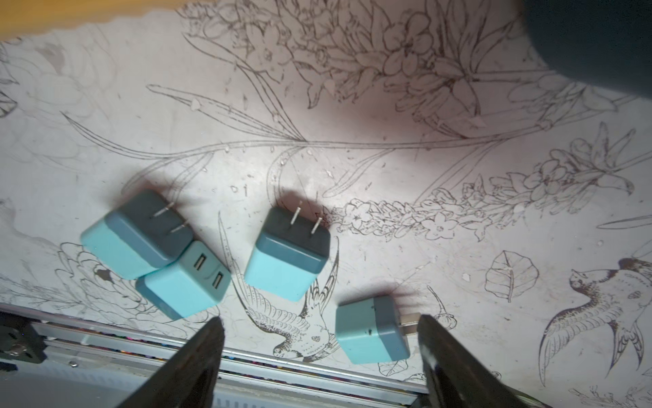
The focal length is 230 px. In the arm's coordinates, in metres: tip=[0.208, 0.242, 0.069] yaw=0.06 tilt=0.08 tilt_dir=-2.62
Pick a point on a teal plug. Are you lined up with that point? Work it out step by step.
Teal plug: pixel (288, 258)
Going straight down, the gripper lands at: (328, 259)
Offset right in the image ≈ -0.022 m
Offset up in the image ≈ 0.003 m
Image right, in the arm's axes = (cos(yaw), sin(yaw)) = (cos(0.06), sin(0.06)) = (0.998, 0.060)
Image up, in the arm's axes = (-sin(yaw), cos(yaw)) = (-0.060, 0.998)
Move = offset right × image right + offset up × image up = -0.022 × (0.998, 0.060) + 0.003 × (-0.060, 0.998) = (-0.022, 0.002) m
Target = tip + move = (0.208, 0.242) + (-0.022, 0.002) = (0.186, 0.244) m
Distance to move = √((-0.022)² + 0.002²) = 0.022 m
Lined up (within 0.02 m)? 0.022 ≥ 0.02, so no
